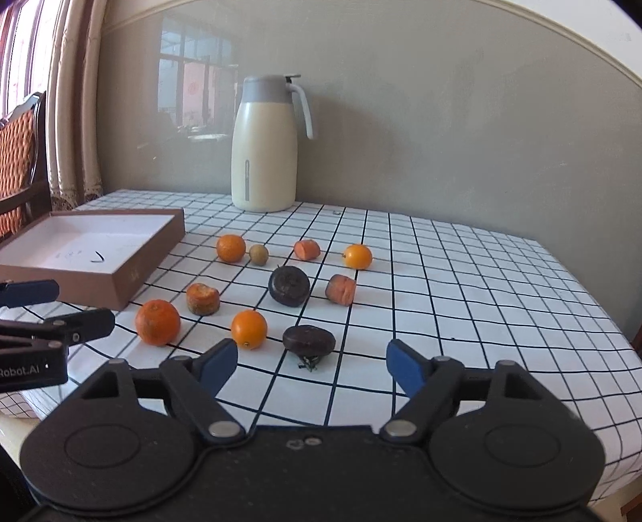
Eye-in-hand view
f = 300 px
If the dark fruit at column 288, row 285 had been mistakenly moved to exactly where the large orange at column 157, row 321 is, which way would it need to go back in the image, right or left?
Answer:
right
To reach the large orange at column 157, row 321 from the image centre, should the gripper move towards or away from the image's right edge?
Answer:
away from
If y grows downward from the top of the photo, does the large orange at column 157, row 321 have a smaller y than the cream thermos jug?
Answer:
no
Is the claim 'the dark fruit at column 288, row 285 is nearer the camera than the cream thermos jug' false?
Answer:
no
